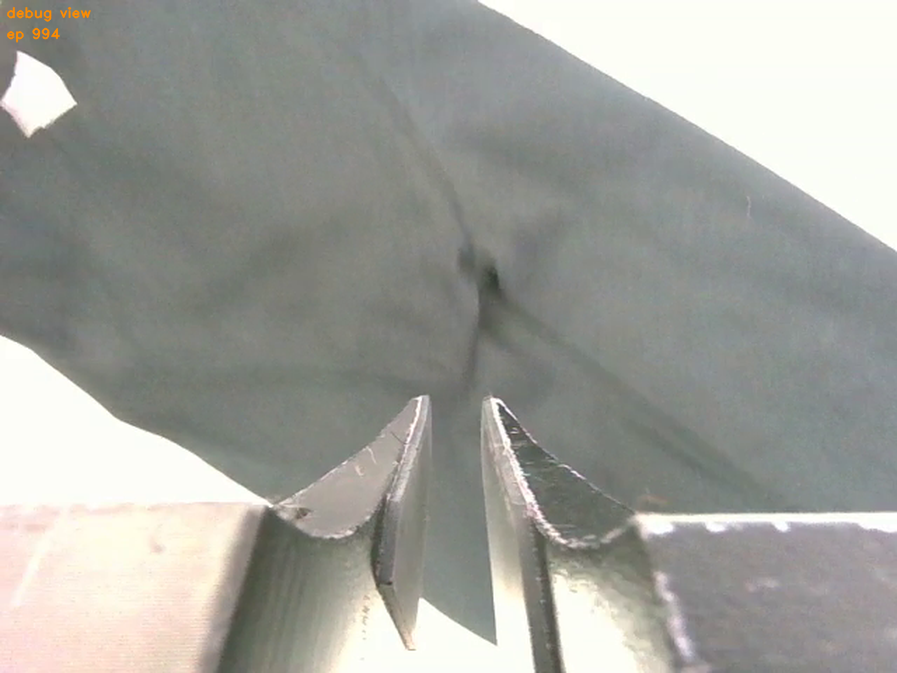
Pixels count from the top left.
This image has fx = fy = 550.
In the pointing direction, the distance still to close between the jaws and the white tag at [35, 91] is 17 centimeters.
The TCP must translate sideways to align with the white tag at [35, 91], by 20 centimeters to the left.
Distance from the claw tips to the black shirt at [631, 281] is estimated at 13 centimeters.
